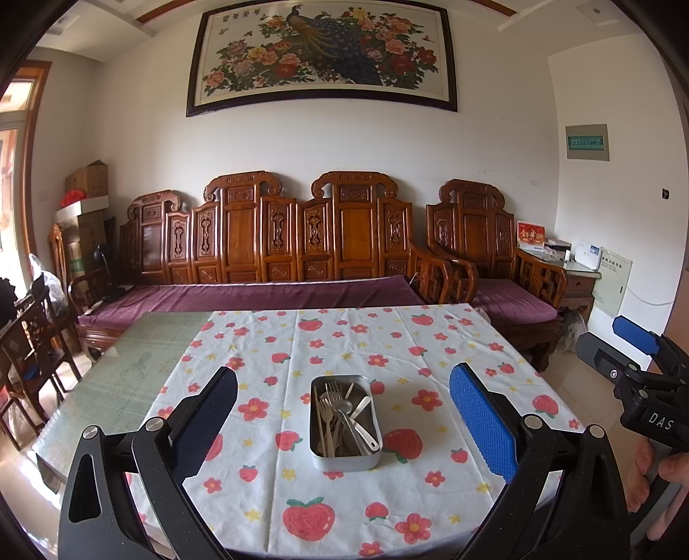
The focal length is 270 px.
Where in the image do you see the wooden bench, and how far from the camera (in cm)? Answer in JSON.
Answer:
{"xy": [302, 241], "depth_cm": 154.2}

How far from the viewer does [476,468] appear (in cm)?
36.1

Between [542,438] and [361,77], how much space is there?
183.9 cm

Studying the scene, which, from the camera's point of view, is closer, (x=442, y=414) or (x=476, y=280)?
(x=442, y=414)

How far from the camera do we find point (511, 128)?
1.392 meters

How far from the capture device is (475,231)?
1.582 m

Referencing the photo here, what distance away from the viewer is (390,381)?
609 millimetres

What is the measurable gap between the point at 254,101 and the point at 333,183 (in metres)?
0.770

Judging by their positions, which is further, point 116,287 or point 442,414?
point 116,287

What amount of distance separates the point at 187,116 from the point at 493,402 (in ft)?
6.645

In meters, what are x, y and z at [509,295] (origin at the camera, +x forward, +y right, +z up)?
(1.300, 0.940, -0.014)

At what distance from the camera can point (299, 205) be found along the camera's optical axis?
4.956ft

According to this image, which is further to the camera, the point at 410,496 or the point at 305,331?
the point at 305,331

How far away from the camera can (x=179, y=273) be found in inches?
59.70

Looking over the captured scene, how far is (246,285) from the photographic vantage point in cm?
149.2

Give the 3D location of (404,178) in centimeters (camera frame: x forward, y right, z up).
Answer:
(153.2, 38.2, 72.6)

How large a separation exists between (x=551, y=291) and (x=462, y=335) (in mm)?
979

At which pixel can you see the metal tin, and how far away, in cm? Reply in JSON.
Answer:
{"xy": [346, 422], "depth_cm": 46.2}

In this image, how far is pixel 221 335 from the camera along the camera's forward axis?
787 mm

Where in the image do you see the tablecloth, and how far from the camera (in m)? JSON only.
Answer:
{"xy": [431, 345], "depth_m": 0.749}
